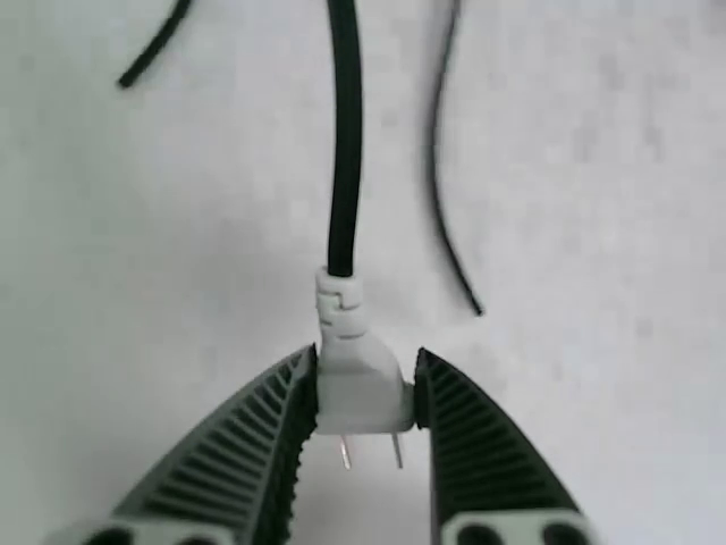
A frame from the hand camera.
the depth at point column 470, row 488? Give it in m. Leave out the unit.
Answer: 0.087
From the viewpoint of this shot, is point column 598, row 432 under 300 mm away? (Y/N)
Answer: Y
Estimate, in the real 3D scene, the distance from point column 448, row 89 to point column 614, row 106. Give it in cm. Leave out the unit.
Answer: 4.8
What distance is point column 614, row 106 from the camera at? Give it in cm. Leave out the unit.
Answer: 15.1
